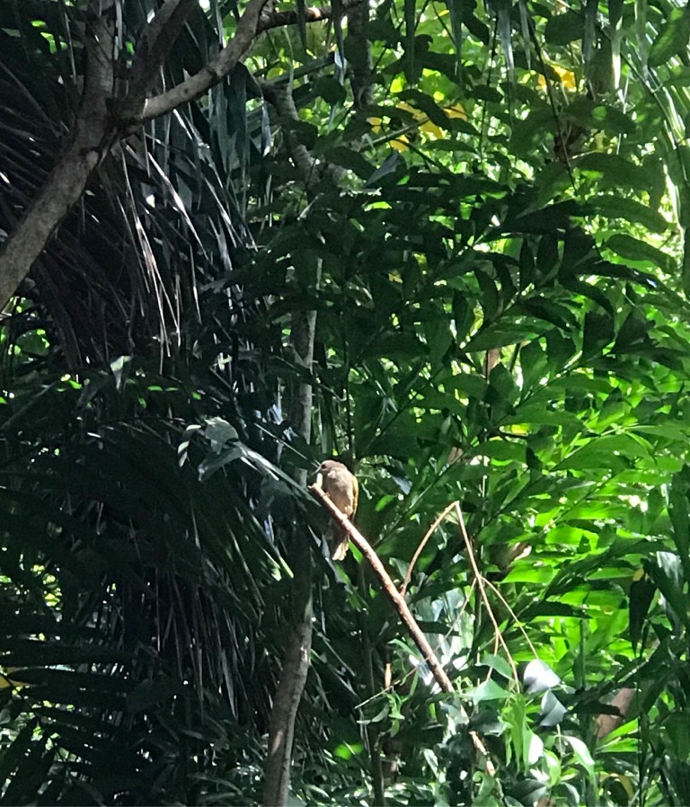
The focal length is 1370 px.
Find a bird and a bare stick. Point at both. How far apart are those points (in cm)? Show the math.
Bird: at (341, 500), depth ~ 257.5 cm
Bare stick: at (388, 589), depth ~ 224.7 cm
Gap in the image plane ~ 14.5 cm
Depth gap = 257.5 - 224.7 = 32.8 cm
Distance = sqrt(gap in the image plane**2 + depth gap**2) = sqrt(14.5**2 + 32.8**2) = 35.9 cm
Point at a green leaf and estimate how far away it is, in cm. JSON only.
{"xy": [628, 211], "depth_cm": 251.9}
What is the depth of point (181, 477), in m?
2.36
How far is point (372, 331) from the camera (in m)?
2.58
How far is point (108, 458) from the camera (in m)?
2.45
